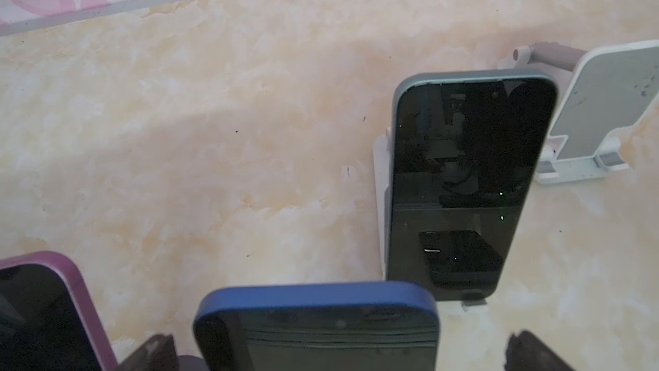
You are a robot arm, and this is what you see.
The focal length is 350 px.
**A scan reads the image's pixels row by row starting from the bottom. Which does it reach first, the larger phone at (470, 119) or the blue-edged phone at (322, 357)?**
the blue-edged phone

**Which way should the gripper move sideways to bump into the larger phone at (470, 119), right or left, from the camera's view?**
right

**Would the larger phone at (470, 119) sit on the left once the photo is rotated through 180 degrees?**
yes

